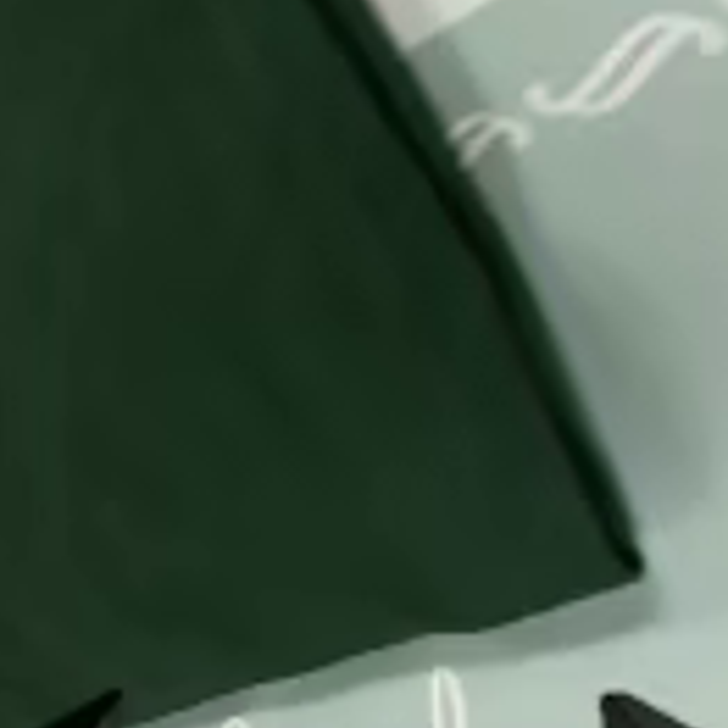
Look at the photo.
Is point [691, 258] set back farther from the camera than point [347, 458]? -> No.
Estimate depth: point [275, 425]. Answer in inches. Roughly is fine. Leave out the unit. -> 10
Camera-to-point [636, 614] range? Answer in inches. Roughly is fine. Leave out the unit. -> 9
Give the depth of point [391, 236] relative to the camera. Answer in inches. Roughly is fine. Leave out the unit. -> 9
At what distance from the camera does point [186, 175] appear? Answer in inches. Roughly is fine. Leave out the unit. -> 10
